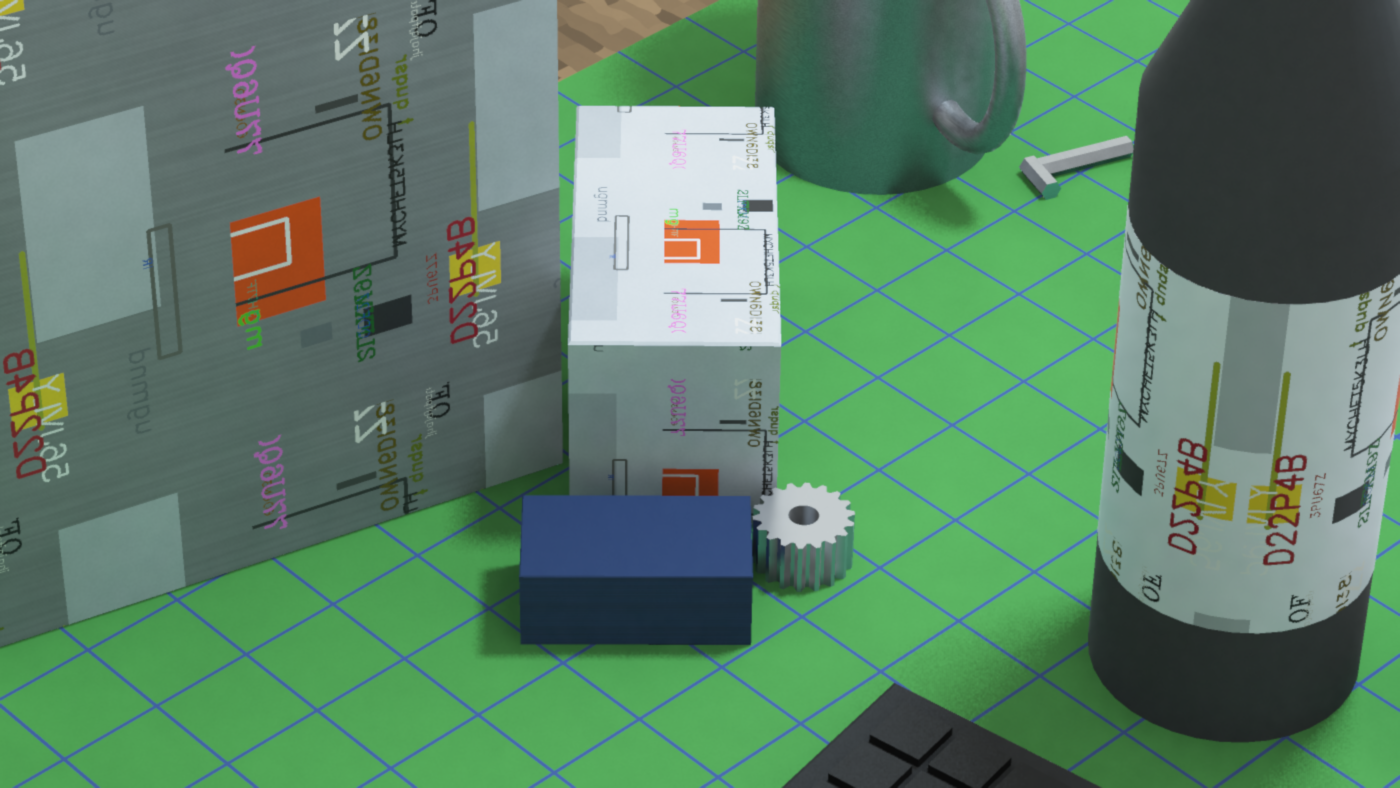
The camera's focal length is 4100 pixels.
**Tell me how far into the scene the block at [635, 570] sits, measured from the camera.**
around 113.4 centimeters

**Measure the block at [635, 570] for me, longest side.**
around 6.5 centimeters

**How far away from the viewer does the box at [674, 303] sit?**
around 116.2 centimeters

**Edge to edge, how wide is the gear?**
around 2.9 centimeters

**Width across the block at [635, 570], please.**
around 4.2 centimeters

